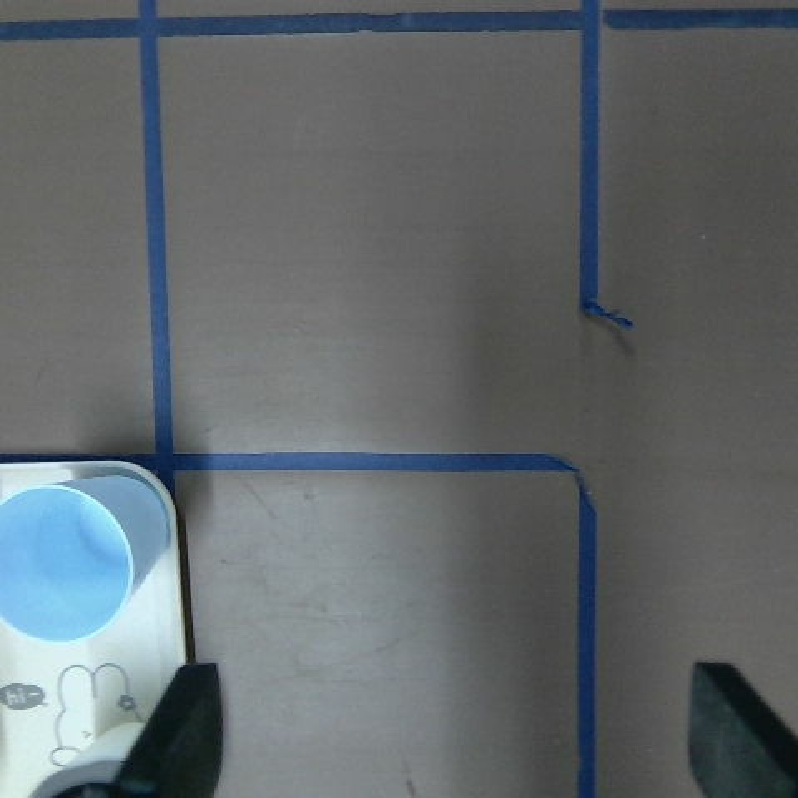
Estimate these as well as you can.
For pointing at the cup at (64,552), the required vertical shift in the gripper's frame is down.
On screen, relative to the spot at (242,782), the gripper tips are higher.
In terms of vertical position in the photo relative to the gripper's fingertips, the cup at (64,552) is further up.
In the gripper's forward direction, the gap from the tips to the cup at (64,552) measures 241mm.
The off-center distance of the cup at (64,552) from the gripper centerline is 191mm left.
